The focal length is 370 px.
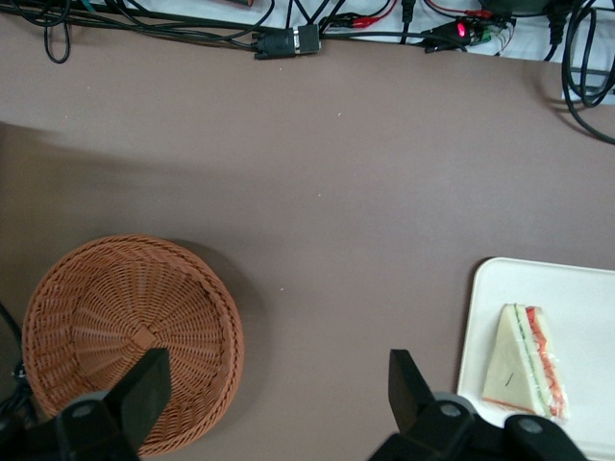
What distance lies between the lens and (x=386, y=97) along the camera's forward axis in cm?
50.8

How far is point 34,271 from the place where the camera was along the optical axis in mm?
534

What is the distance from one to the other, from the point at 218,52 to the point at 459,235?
0.418 meters

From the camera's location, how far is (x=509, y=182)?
508 millimetres

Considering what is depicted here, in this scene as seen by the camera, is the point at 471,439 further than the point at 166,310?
No

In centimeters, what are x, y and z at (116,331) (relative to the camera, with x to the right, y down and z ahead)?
(-27.0, 13.4, 51.7)

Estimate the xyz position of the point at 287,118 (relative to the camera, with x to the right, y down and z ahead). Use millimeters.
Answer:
(-31, -161, 513)

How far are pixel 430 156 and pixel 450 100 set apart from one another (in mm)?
80

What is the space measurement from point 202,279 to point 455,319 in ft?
1.143

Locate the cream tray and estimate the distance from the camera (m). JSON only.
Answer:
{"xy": [586, 289], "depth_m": 0.511}

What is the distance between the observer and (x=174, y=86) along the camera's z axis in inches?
20.29

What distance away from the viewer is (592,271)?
0.509m

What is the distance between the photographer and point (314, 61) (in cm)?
50.8

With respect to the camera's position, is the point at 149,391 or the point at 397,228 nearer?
the point at 149,391

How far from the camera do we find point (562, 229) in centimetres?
50.9

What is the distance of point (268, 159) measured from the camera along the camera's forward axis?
0.516 m

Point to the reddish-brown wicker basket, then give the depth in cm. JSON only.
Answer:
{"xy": [126, 327], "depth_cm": 51.5}

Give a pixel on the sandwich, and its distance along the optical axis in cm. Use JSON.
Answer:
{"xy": [528, 363], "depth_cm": 44.8}

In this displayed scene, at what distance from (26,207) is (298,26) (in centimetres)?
46.1
